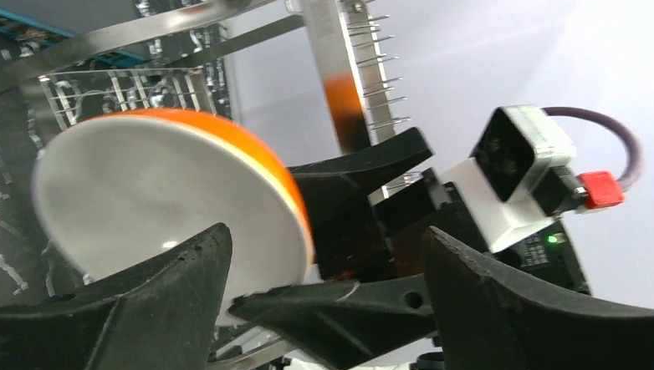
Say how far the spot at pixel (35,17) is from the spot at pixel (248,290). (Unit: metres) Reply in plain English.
Approximately 0.427 m.

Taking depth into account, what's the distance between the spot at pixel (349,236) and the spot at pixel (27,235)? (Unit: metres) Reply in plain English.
About 0.364 m apart.

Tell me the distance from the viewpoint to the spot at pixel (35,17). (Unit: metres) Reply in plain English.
Looks like 0.394 m.

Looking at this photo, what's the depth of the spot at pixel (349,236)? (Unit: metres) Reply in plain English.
Close to 0.232 m.

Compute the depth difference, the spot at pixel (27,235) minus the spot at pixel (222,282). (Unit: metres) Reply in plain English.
0.239 m farther.

